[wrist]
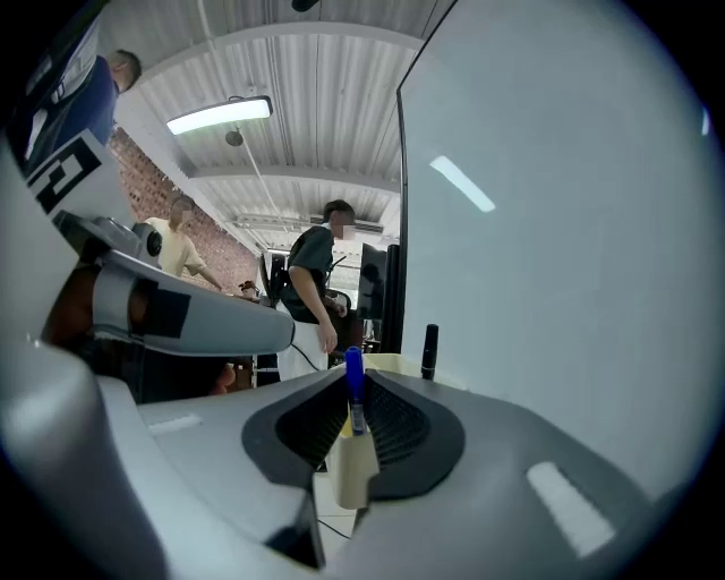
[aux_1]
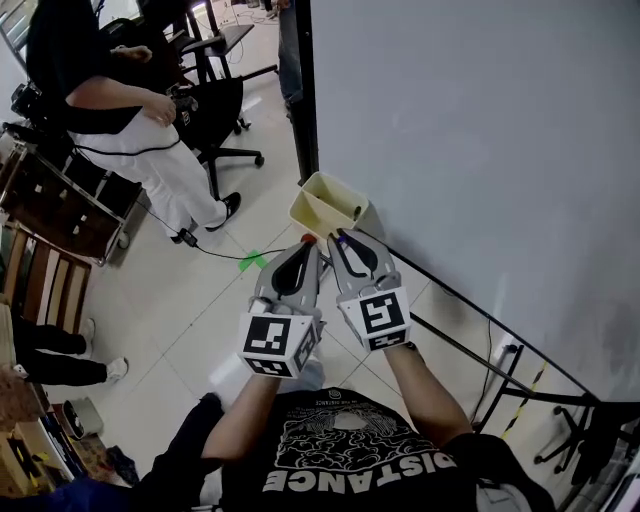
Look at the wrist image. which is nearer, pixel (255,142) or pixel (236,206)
pixel (255,142)

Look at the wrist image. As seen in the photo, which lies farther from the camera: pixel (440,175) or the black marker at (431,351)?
pixel (440,175)

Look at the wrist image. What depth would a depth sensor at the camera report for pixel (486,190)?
123 mm

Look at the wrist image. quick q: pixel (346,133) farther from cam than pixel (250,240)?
no

